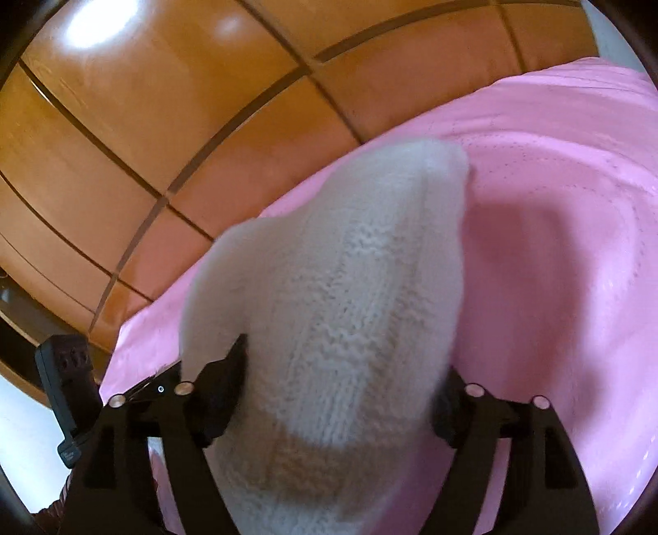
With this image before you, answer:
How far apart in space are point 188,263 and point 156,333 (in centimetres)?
20.3

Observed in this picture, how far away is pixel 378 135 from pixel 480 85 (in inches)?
8.88

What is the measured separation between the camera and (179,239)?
1.709 ft

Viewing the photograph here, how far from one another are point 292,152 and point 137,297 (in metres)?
0.683

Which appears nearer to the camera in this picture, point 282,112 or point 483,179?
point 483,179

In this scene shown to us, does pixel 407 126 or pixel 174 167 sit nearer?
pixel 407 126

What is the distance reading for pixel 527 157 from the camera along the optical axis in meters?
0.162

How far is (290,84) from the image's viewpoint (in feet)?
1.007

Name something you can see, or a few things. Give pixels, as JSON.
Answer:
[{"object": "garment", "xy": [329, 313]}]

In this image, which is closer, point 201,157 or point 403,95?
point 403,95

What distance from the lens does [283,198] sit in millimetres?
411

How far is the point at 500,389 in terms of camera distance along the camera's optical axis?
0.359 feet

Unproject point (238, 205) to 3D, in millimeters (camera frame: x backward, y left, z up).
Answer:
(-474, 177, 140)

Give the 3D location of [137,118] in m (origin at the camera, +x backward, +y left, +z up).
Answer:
(-0.288, 0.337, 0.279)

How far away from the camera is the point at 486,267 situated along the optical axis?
0.151 meters

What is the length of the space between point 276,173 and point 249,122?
111 millimetres

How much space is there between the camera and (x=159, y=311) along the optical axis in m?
0.508

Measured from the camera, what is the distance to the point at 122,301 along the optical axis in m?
0.672
